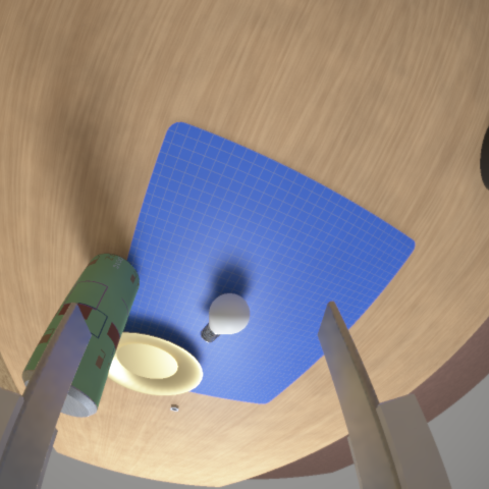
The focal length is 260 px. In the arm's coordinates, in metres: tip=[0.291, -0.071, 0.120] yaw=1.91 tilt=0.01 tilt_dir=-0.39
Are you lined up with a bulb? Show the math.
Bulb: at (226, 317)
Going straight down, the gripper lands at: (209, 216)
Offset right in the image ≈ 0.012 m
Offset up in the image ≈ -0.076 m
Image right, in the arm's axes = (cos(yaw), sin(yaw)) = (cos(1.91), sin(1.91)) = (-0.333, 0.943)
Image up, in the arm's axes = (-sin(yaw), cos(yaw)) = (-0.943, -0.333)
Move = offset right × image right + offset up × image up = 0.012 × (-0.333, 0.943) + (-0.076) × (-0.943, -0.333) = (0.068, 0.037) m
Target = tip + move = (0.291, -0.071) + (0.068, 0.037) = (0.359, -0.034) m
Length of the move = √(0.068² + 0.037²) = 0.077 m
Lined up (within 0.02 m)? 0.077 ≥ 0.02, so no
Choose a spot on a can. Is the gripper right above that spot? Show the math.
Can: at (105, 321)
Going straight down, the gripper lands at: (209, 216)
Offset right in the image ≈ -0.071 m
Offset up in the image ≈ -0.042 m
Image right, in the arm's axes = (cos(yaw), sin(yaw)) = (cos(1.91), sin(1.91)) = (-0.333, 0.943)
Image up, in the arm's axes = (-sin(yaw), cos(yaw)) = (-0.943, -0.333)
Move = offset right × image right + offset up × image up = -0.071 × (-0.333, 0.943) + (-0.042) × (-0.943, -0.333) = (0.063, -0.053) m
Target = tip + move = (0.291, -0.071) + (0.063, -0.053) = (0.354, -0.124) m
Length of the move = √(0.063² + (-0.053)²) = 0.082 m
Lined up (within 0.02 m)? 0.082 ≥ 0.02, so no
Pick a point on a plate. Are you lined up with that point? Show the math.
Plate: at (153, 366)
Going straight down, the gripper lands at: (209, 216)
Offset right in the image ≈ -0.081 m
Offset up in the image ≈ -0.202 m
Image right, in the arm's axes = (cos(yaw), sin(yaw)) = (cos(1.91), sin(1.91)) = (-0.333, 0.943)
Image up, in the arm's axes = (-sin(yaw), cos(yaw)) = (-0.943, -0.333)
Move = offset right × image right + offset up × image up = -0.081 × (-0.333, 0.943) + (-0.202) × (-0.943, -0.333) = (0.217, -0.009) m
Target = tip + move = (0.291, -0.071) + (0.217, -0.009) = (0.508, -0.080) m
Length of the move = √(0.217² + (-0.009)²) = 0.217 m
Lined up (within 0.02 m)? 0.217 ≥ 0.02, so no
